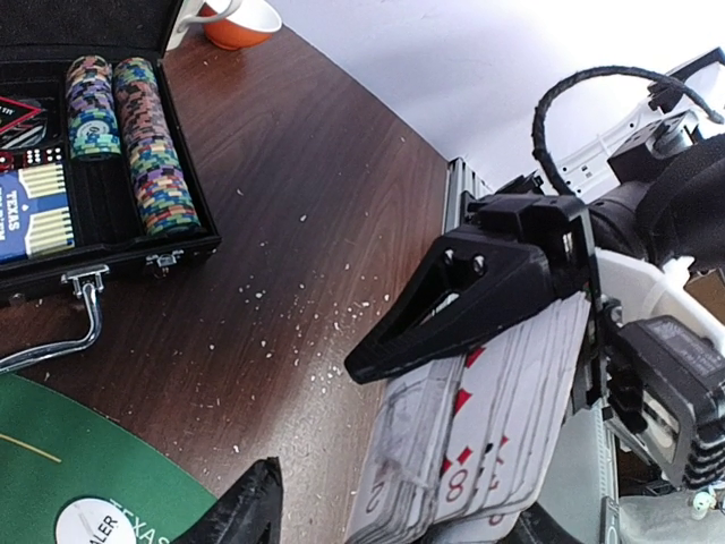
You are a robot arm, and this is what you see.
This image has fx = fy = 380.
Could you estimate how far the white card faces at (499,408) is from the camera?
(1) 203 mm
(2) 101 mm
(2)
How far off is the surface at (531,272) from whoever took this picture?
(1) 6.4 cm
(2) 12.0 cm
(2)
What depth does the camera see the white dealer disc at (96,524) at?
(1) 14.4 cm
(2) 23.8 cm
(1)
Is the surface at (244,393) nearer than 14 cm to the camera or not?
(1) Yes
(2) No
(2)
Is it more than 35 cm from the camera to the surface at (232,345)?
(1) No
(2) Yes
(1)
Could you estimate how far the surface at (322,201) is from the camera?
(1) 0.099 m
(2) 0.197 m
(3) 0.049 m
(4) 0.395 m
(4)
